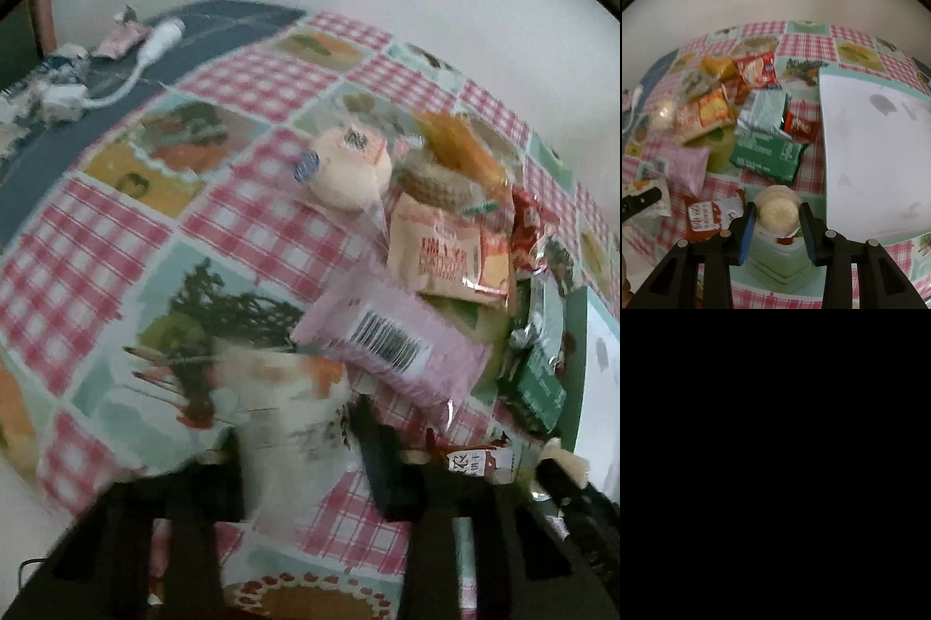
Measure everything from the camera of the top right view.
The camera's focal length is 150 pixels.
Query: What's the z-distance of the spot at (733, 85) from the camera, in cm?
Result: Around 22.7 cm.
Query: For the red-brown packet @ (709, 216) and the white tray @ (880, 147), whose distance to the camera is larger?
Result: It's the white tray.
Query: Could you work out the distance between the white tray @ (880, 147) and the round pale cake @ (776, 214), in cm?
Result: 15.6 cm or so.
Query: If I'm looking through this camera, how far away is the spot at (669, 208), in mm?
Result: It's 147 mm away.
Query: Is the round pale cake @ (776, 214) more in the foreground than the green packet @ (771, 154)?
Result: yes
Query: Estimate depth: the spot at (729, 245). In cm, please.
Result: 6.5 cm from the camera.
